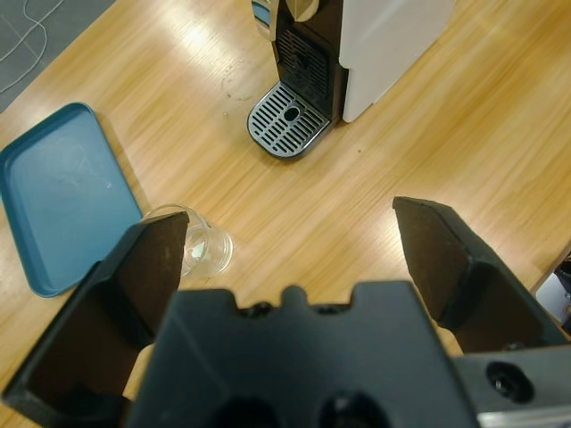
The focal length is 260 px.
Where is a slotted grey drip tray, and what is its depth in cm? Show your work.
Pixel: (284, 124)
Edge pixels: (257, 102), (309, 145)
Span in the image = sqrt((309 - 257)^2 + (145 - 102)^2) = 67 px
Actual span ≈ 8.4 cm
Distance = focal length * actual span / span in the image = 260 * 8.4 / 67 = 32.6 cm
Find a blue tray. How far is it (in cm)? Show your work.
Pixel: (70, 204)
Edge pixels: (9, 224), (121, 172)
Span in the image = sqrt((121 - 9)^2 + (224 - 172)^2) = 123 px
Actual span ≈ 17.1 cm
Distance = focal length * actual span / span in the image = 260 * 17.1 / 123 = 36.1 cm
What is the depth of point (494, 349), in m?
0.071
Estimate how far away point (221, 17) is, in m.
0.375
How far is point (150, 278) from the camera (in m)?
0.089
